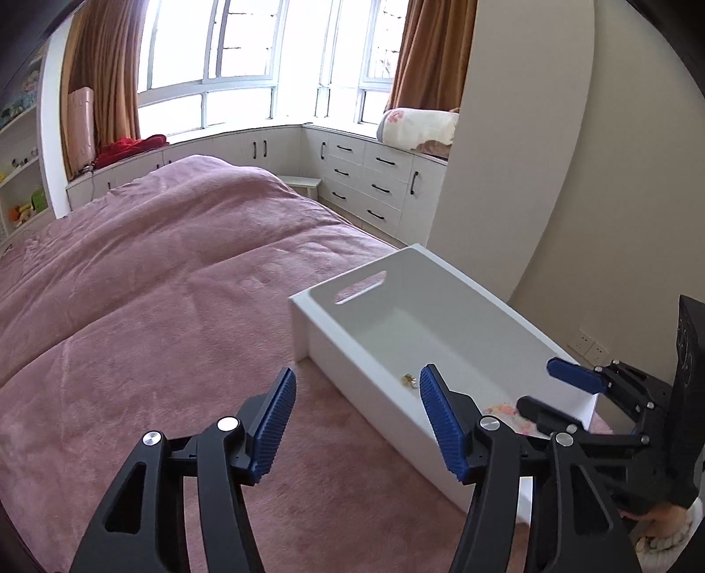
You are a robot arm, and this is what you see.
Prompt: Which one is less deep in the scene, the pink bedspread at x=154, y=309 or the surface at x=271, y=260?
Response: The pink bedspread at x=154, y=309

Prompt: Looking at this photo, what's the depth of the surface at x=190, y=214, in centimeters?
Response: ~50.5 cm

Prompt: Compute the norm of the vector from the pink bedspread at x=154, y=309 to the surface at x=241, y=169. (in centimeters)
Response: ~51.1 cm

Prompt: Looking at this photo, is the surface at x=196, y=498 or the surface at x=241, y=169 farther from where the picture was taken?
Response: The surface at x=241, y=169

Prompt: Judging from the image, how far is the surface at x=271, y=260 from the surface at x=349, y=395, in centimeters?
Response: ~27.6 cm

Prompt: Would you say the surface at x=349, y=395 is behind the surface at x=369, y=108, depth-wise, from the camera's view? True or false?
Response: False

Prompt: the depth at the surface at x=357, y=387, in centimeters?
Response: ~23.5 cm

